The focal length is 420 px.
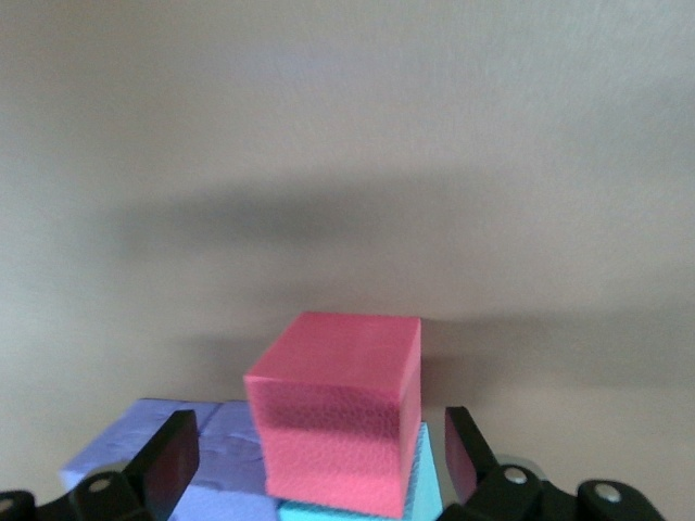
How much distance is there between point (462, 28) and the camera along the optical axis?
0.152m

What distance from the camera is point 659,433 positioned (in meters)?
0.183

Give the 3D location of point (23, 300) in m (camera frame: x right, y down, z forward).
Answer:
(-0.206, 0.024, 0.263)

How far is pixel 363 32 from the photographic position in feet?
0.529

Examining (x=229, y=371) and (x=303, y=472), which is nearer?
(x=303, y=472)

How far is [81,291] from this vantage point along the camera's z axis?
24.6 cm

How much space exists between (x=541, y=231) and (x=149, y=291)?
20.0 centimetres

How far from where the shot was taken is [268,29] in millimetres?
170

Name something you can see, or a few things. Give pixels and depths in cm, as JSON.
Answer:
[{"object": "red block", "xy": [337, 407], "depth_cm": 15.0}]

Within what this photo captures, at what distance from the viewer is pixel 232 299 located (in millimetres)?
218

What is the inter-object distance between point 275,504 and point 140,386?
0.132 metres

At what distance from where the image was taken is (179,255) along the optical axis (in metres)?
0.218

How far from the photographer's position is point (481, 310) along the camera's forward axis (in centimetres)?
18.6

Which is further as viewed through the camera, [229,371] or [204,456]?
[229,371]

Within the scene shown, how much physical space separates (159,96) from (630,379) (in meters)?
0.244

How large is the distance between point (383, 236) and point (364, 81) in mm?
64

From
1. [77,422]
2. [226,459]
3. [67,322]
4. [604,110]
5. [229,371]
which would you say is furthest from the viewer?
[77,422]

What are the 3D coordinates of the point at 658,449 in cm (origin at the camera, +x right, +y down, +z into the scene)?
(13.8, 8.4, 18.6)
